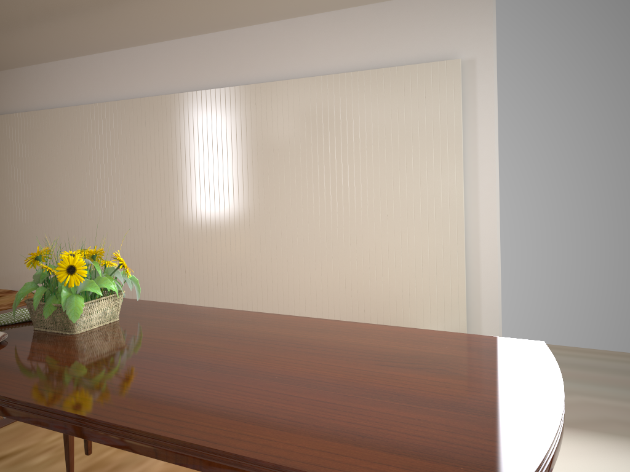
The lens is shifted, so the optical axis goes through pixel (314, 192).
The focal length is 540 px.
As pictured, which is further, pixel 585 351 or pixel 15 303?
pixel 585 351

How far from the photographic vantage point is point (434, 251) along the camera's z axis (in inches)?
153

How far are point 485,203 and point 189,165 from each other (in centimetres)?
255

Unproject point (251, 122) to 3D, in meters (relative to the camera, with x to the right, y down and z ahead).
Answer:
(-0.53, -0.58, 4.53)

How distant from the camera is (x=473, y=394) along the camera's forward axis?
3.28ft

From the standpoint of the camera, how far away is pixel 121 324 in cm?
157

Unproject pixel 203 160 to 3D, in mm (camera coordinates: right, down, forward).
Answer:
(-980, -279, 4771)

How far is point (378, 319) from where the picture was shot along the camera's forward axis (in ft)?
13.4

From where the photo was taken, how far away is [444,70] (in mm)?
3787

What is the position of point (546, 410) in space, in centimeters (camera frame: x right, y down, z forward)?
(39, 37, 92)

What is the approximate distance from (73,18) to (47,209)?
7.71 ft

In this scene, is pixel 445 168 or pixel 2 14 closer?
pixel 445 168

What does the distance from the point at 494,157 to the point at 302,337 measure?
8.95 ft

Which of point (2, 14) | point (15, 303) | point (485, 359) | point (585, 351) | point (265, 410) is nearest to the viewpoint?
point (265, 410)

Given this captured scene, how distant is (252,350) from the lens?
1.29 metres

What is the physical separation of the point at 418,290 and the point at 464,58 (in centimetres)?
168

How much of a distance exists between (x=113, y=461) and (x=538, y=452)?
2039 mm

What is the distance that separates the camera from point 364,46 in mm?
4122

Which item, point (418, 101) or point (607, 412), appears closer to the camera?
point (607, 412)

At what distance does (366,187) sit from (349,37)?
1168mm

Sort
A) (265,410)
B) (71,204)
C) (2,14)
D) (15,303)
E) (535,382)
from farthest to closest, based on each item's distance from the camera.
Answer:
1. (71,204)
2. (2,14)
3. (15,303)
4. (535,382)
5. (265,410)

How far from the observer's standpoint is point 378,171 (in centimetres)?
404

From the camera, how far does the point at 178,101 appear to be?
487cm
